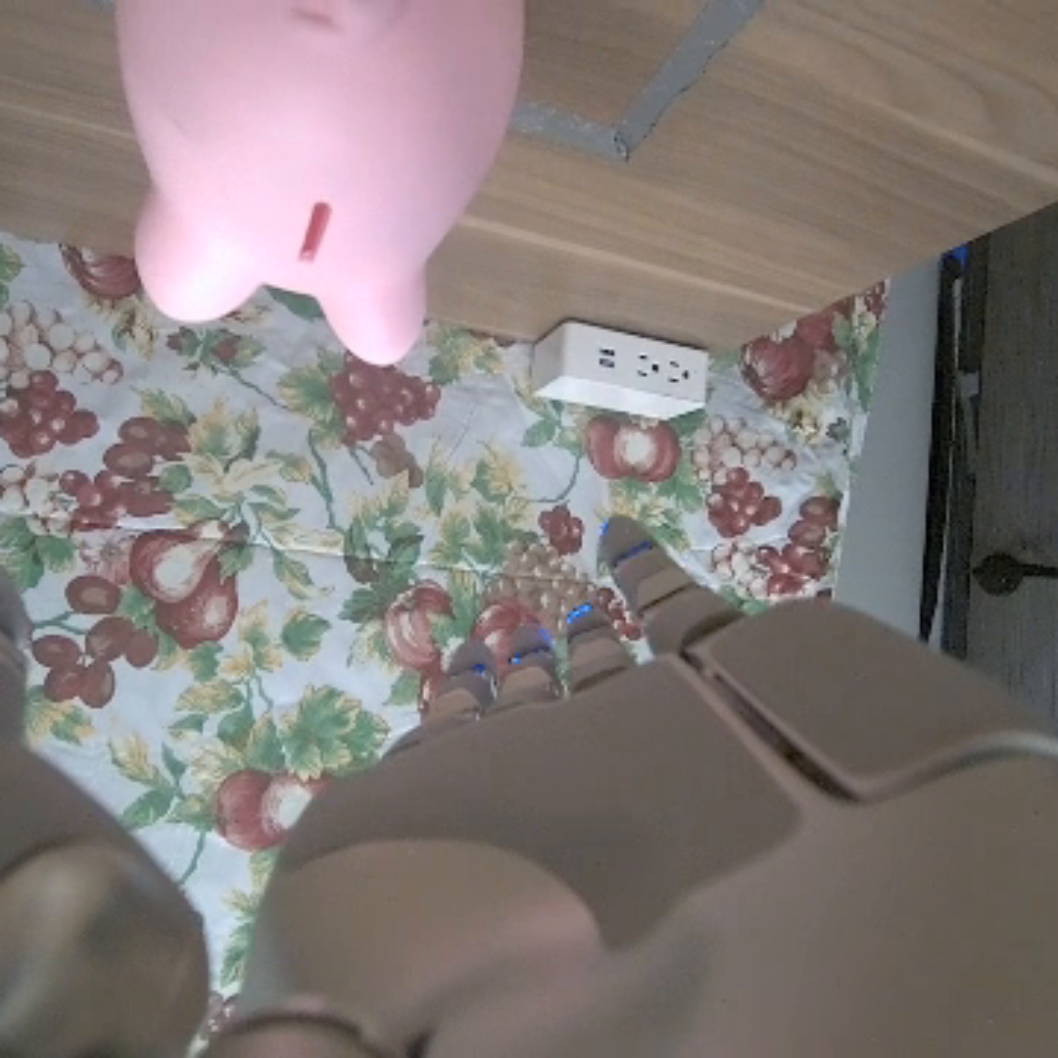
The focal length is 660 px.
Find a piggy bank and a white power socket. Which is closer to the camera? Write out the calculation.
Piggy bank: at (321, 133), depth ≈ 16.7 cm
White power socket: at (653, 365), depth ≈ 55.5 cm
Depths: 16.7 < 55.5
Closer: piggy bank
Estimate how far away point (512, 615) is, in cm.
57.7
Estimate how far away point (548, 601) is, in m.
0.588
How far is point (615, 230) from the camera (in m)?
0.397
